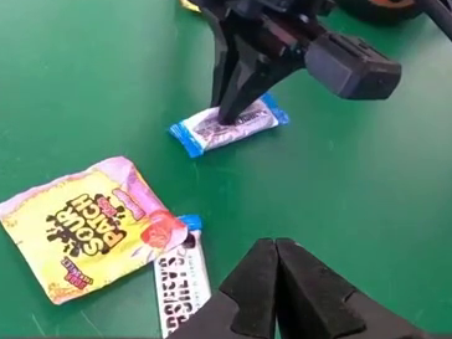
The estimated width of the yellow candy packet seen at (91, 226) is eight centimetres.
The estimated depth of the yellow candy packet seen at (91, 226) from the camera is twenty-two centimetres.
